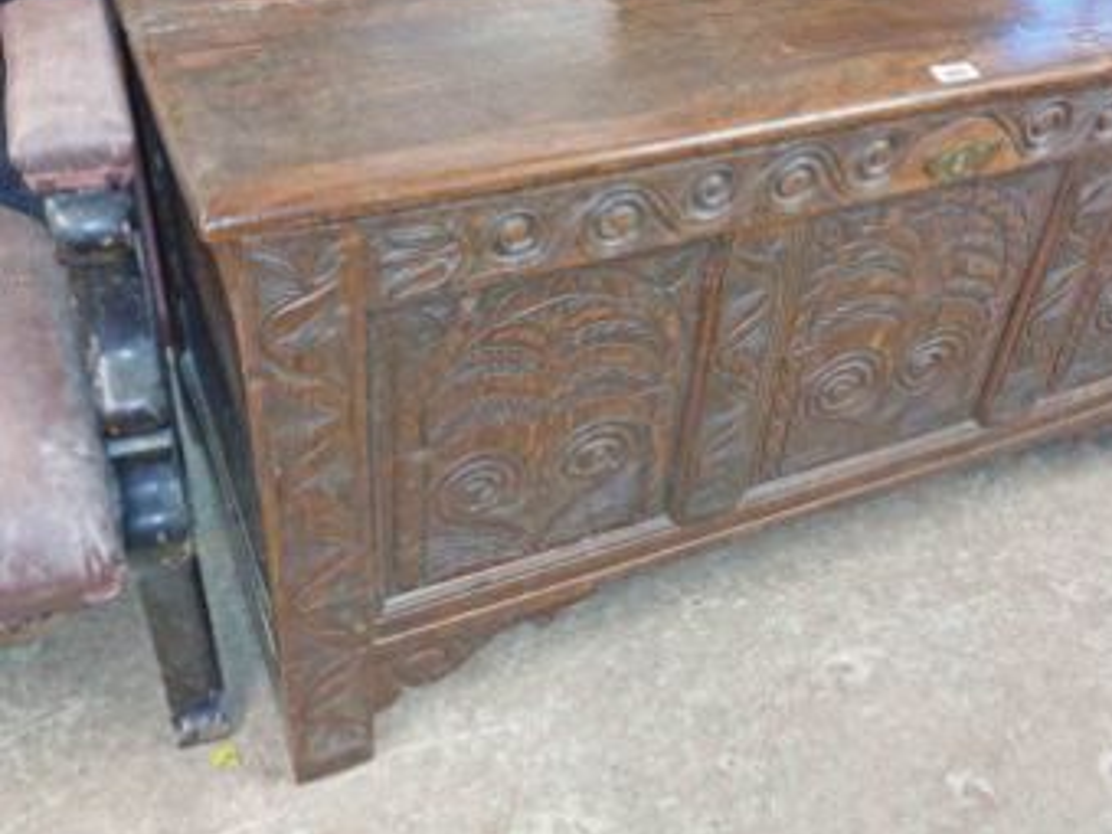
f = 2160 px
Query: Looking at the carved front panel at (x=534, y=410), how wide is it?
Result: That'd be about 0.9 feet.
